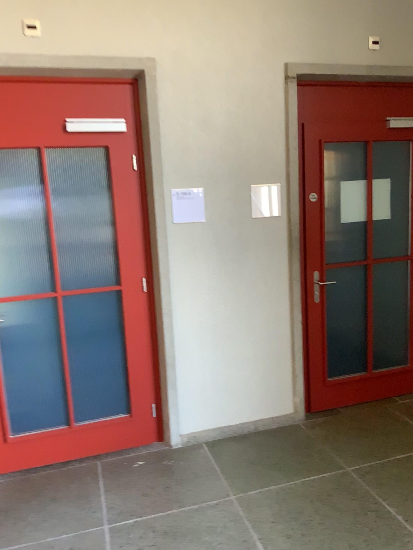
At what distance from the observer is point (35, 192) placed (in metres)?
2.80

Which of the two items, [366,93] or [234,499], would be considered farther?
[366,93]

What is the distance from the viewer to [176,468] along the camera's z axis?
9.31ft

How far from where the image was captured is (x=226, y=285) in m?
3.09

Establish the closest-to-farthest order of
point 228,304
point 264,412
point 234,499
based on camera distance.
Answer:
point 234,499 < point 228,304 < point 264,412

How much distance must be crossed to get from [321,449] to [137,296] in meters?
1.53

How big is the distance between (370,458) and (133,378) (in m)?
1.57

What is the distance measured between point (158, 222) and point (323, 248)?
124 centimetres

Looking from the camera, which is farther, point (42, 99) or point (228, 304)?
point (228, 304)

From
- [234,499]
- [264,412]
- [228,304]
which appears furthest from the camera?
[264,412]

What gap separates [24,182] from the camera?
3.58 metres

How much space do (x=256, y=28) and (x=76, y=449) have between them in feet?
9.62

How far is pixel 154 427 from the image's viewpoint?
3.16 m

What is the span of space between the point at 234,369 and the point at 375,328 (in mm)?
1176

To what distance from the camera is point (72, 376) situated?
2.92 meters

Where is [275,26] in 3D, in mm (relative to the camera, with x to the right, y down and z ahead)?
(443, -1593, 2930)

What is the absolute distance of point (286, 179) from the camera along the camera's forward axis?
3.11 metres

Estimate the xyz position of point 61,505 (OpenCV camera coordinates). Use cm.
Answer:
(-79, 126, 254)

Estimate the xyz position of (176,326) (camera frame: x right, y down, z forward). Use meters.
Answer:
(-0.20, 0.34, 3.03)

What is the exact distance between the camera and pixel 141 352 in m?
3.06

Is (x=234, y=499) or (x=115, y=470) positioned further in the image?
(x=115, y=470)

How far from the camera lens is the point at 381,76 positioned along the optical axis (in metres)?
3.18

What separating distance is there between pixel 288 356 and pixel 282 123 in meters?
1.62
